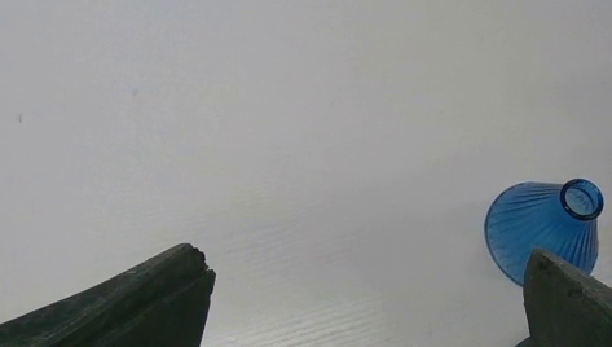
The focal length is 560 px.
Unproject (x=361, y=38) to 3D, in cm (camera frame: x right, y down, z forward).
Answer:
(5.3, -12.5, 52.0)

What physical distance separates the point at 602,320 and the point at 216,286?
364mm

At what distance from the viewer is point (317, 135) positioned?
478 mm

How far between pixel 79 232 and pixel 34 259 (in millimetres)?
36

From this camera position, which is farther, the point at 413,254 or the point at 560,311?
the point at 413,254

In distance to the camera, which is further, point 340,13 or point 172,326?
point 340,13

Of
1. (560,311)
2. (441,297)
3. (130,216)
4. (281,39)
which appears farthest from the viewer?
(281,39)

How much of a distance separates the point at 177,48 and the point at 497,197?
0.307 metres

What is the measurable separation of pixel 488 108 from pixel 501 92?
0.070ft

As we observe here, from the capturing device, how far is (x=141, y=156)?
47.4 cm

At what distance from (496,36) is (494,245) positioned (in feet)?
0.690

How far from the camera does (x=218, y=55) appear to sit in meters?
0.513

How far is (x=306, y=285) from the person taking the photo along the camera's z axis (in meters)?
0.425

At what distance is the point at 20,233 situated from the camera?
0.449m

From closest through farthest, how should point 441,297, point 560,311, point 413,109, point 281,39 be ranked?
point 560,311, point 441,297, point 413,109, point 281,39

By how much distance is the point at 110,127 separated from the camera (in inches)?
19.10

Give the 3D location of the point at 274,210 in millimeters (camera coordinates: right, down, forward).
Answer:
(-23, 29, 451)

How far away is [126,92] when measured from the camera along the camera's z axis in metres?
0.499

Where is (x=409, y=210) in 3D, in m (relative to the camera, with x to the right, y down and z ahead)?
(0.084, 0.030, 0.448)

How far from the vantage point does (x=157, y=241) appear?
0.443 meters

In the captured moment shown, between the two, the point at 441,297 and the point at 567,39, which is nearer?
the point at 441,297

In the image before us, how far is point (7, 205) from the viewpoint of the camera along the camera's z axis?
459 mm

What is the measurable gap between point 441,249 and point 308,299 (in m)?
0.111
